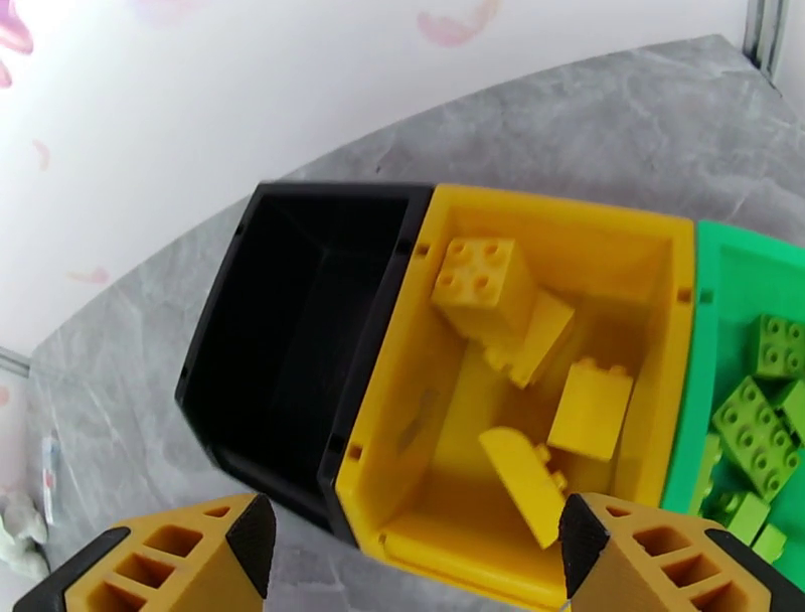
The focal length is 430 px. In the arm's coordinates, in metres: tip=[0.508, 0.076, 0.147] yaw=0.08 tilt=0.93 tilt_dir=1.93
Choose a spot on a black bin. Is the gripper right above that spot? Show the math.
Black bin: pixel (293, 331)
Where the gripper would land: (506, 493)
Offset right in the picture ≈ -0.138 m
Offset up in the picture ≈ 0.108 m
Picture right, in the arm's axes = (cos(yaw), sin(yaw)) = (cos(0.08), sin(0.08)) = (0.997, 0.080)
Picture up, in the arm's axes = (-sin(yaw), cos(yaw)) = (-0.080, 0.997)
Move = offset right × picture right + offset up × picture up = -0.138 × (0.997, 0.080) + 0.108 × (-0.080, 0.997) = (-0.146, 0.097) m
Target = tip + move = (0.508, 0.076) + (-0.146, 0.097) = (0.362, 0.173) m
Length of the move = √((-0.146)² + 0.097²) = 0.175 m
Lined up (within 0.02 m)? 0.175 ≥ 0.02, so no
